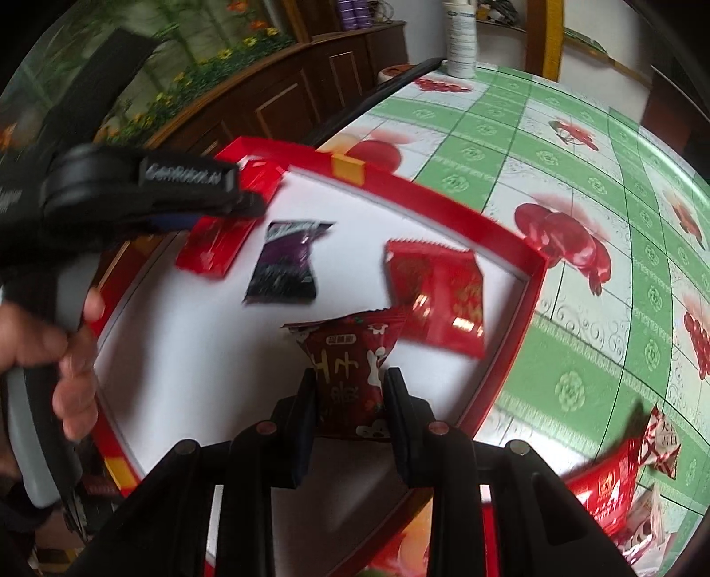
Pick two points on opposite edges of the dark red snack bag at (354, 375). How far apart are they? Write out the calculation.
Real span: about 4.9 cm
Opposite edges: (345, 316), (365, 438)
Span in pixels = sqrt((365 - 345)^2 + (438 - 316)^2) = 124 px
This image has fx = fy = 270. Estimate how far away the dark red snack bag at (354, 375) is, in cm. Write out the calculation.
Distance = focal length * real span / span in pixels = 270 * 4.9 / 124 = 10.7 cm
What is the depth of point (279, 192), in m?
0.19
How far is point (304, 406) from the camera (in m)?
0.09
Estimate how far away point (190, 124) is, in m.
0.57
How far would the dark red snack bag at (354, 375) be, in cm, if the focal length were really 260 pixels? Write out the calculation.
Distance = focal length * real span / span in pixels = 260 * 4.9 / 124 = 10.3 cm
